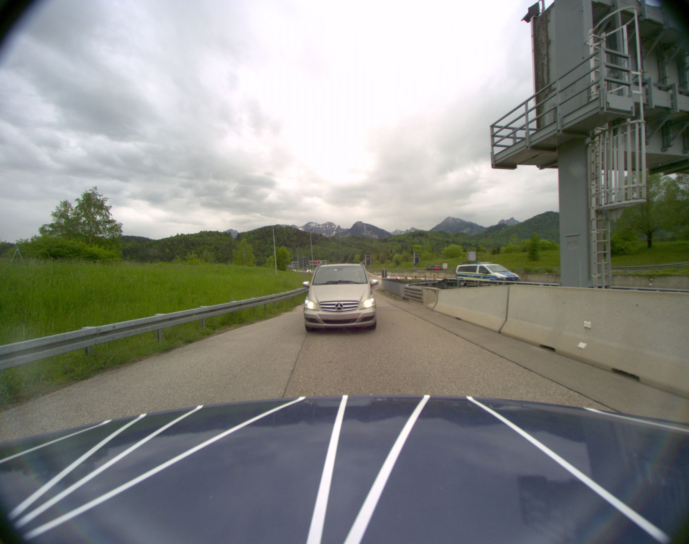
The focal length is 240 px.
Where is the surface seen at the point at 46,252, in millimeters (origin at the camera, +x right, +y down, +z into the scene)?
(-17755, -1323, 14367)

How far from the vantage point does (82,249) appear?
16.1m

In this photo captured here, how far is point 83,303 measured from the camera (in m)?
6.94

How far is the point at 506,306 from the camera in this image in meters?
5.64

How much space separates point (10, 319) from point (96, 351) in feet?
11.1

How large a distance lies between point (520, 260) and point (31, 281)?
62026 mm

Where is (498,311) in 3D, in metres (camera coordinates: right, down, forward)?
(3.71, 0.91, 5.88)

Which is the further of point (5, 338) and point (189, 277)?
point (189, 277)

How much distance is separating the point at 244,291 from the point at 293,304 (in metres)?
3.63

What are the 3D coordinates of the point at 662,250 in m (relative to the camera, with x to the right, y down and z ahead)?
(43.61, -3.32, 33.30)

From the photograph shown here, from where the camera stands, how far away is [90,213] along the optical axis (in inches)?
1182

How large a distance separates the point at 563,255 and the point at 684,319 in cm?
455

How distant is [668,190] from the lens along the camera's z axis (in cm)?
3053

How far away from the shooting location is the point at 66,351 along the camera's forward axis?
3.68 metres

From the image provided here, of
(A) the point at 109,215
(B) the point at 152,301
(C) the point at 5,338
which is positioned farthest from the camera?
(A) the point at 109,215

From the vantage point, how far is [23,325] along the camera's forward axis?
5334mm

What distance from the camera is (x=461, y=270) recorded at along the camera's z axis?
20.9 metres

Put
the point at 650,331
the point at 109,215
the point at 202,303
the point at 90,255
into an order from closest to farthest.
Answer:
the point at 650,331 < the point at 202,303 < the point at 90,255 < the point at 109,215

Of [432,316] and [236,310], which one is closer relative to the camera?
[236,310]

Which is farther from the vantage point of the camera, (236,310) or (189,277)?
(189,277)

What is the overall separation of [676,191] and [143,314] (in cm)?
5278

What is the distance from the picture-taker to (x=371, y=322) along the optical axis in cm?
583

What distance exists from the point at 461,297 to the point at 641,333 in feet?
14.2
